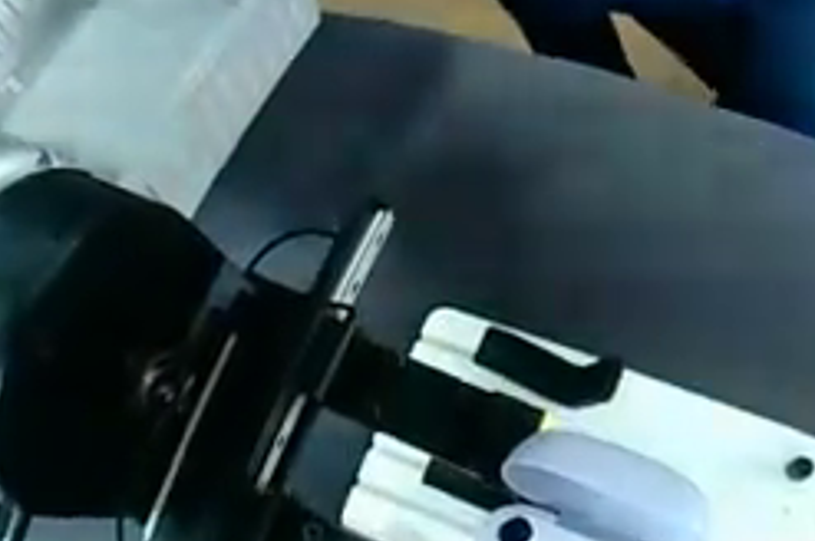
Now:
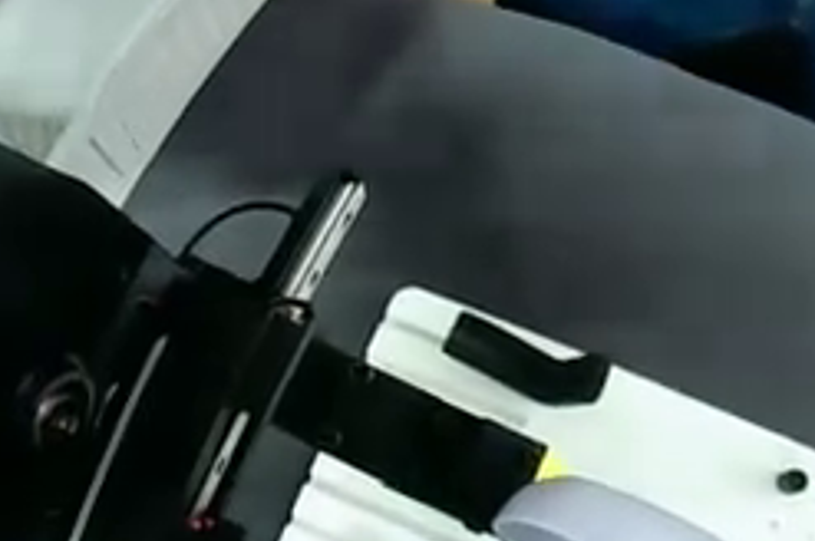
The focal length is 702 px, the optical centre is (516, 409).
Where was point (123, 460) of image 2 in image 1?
[199, 427]
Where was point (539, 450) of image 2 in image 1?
[536, 409]
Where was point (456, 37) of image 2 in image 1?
[477, 80]
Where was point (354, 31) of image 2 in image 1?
[382, 76]
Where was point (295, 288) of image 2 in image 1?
[339, 295]
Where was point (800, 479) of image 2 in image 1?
[807, 467]
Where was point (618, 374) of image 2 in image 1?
[631, 376]
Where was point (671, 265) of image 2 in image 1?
[679, 276]
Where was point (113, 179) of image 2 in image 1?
hidden
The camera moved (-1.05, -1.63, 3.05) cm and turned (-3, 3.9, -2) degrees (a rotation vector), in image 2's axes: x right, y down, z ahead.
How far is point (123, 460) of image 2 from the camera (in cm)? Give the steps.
In image 1: (199, 427)
Lens distortion: too large to triangulate
Depth ≈ 12.0 cm
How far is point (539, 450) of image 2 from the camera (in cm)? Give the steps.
In image 1: (536, 409)
Lens distortion: small
Corrected for the turn = (536, 409) rotated by (3, -3.9, 2) degrees = (489, 372)
Disparity in y = 372 - 450 = -78 px
Pixels from centre = 372 - 409 = -37 px
Depth = (focal length * move down - pixels from centre * move ahead) / disparity = (702 * (-1.63) - (-37) * 3.05) / (-78) = (-1144.26 - (-112.85)) / (-78) = -1031.41 / (-78) = 13.2 cm
